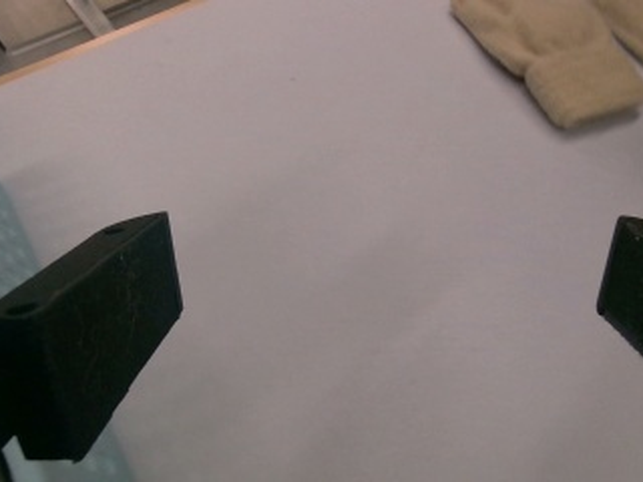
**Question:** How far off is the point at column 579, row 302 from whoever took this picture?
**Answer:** 8.6 inches

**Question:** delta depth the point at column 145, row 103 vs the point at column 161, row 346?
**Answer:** 3.6 inches

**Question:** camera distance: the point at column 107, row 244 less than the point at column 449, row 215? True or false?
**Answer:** True

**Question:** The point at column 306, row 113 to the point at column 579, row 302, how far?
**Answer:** 8.1 inches

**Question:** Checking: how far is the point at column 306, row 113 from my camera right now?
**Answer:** 11.9 inches

